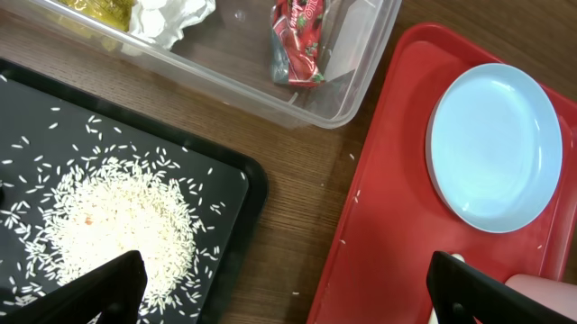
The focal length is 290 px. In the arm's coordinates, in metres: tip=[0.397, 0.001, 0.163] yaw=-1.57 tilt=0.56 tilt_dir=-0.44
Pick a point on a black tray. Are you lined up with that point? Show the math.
Black tray: at (249, 192)
Where the gripper would land: (238, 208)
Error right in the image ~ 0.009 m
Error up in the image ~ 0.014 m
Image right, in the arm's axes = (cos(yaw), sin(yaw)) = (cos(-1.57), sin(-1.57)) = (0.001, -1.000)
Image up, in the arm's axes = (-sin(yaw), cos(yaw)) = (1.000, 0.001)
Move = error right * image right + error up * image up = 0.009 * (0.001, -1.000) + 0.014 * (1.000, 0.001) = (0.014, -0.009) m
New position = tip + move = (0.397, 0.001) + (0.014, -0.009) = (0.411, -0.008) m
Distance to move = sqrt(0.014**2 + (-0.009)**2) = 0.017 m
Lined up (within 0.02 m)? 0.017 < 0.02, so yes
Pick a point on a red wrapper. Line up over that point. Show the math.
Red wrapper: at (297, 13)
Where the gripper would land: (238, 208)
Error right in the image ~ 0.043 m
Error up in the image ~ 0.167 m
Image right, in the arm's axes = (cos(yaw), sin(yaw)) = (cos(-1.57), sin(-1.57)) = (0.001, -1.000)
Image up, in the arm's axes = (-sin(yaw), cos(yaw)) = (1.000, 0.001)
Move = error right * image right + error up * image up = 0.043 * (0.001, -1.000) + 0.167 * (1.000, 0.001) = (0.167, -0.043) m
New position = tip + move = (0.397, 0.001) + (0.167, -0.043) = (0.564, -0.042) m
Distance to move = sqrt(0.167**2 + (-0.043)**2) = 0.172 m
Lined up before moving (within 0.02 m)? 0.172 >= 0.02, so no
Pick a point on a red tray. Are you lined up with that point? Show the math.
Red tray: at (398, 224)
Where the gripper would land: (238, 208)
Error right in the image ~ 0.165 m
Error up in the image ~ -0.020 m
Image right, in the arm's axes = (cos(yaw), sin(yaw)) = (cos(-1.57), sin(-1.57)) = (0.001, -1.000)
Image up, in the arm's axes = (-sin(yaw), cos(yaw)) = (1.000, 0.001)
Move = error right * image right + error up * image up = 0.165 * (0.001, -1.000) + (-0.020) * (1.000, 0.001) = (-0.020, -0.165) m
New position = tip + move = (0.397, 0.001) + (-0.020, -0.165) = (0.377, -0.164) m
Distance to move = sqrt((-0.020)**2 + (-0.165)**2) = 0.166 m
Lined up (within 0.02 m)? 0.166 >= 0.02, so no
